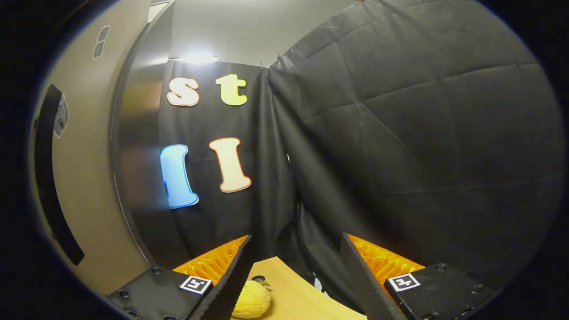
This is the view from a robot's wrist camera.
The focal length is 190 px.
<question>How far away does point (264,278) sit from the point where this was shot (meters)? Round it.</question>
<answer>Roughly 0.61 meters.</answer>
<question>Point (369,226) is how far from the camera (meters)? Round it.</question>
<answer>The camera is 0.65 meters from point (369,226).</answer>
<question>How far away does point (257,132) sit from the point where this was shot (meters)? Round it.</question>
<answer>1.10 meters from the camera.</answer>
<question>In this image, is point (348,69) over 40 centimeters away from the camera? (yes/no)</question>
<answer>Yes.</answer>
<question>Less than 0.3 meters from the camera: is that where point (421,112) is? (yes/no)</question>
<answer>No.</answer>
